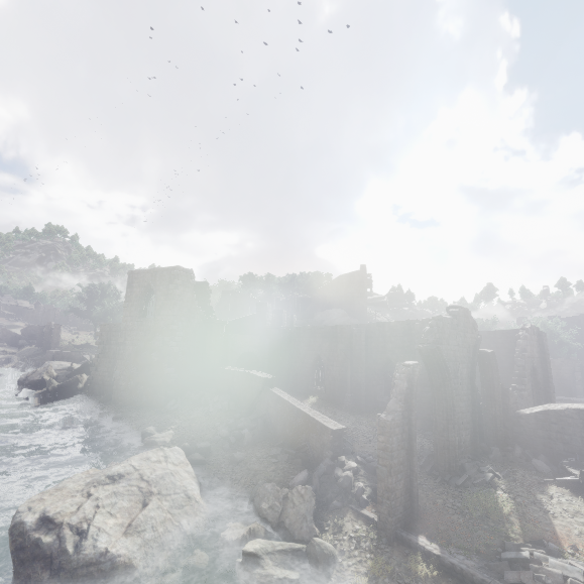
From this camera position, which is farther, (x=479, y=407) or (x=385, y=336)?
(x=385, y=336)

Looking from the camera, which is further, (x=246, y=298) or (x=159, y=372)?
(x=246, y=298)

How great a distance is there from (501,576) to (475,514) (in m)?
2.59

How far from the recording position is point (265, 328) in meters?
34.1

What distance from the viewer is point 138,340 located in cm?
2738

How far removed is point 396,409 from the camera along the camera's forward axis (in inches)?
466

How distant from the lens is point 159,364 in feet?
84.6

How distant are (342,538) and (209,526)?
5.24 meters

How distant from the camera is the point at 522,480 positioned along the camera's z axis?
1391 cm

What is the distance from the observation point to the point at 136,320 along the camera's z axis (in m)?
27.8

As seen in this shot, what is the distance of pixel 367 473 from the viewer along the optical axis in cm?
1394

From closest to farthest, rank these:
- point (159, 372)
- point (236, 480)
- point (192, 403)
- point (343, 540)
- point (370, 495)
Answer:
1. point (343, 540)
2. point (370, 495)
3. point (236, 480)
4. point (192, 403)
5. point (159, 372)

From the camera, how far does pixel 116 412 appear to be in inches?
1000

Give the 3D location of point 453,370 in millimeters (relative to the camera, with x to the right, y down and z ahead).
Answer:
(7557, 3732, 14849)

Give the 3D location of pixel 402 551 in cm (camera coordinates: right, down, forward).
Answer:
(356, 834, 1017)

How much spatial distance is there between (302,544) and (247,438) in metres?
7.91

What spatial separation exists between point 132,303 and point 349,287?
1803 inches

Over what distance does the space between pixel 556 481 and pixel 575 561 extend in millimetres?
6523

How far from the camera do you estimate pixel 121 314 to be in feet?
202

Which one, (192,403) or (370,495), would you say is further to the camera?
(192,403)

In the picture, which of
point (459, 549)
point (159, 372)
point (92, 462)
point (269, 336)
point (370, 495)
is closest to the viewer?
point (459, 549)

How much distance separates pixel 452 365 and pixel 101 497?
14657mm

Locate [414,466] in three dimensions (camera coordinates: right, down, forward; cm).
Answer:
(444, 638, 1155)
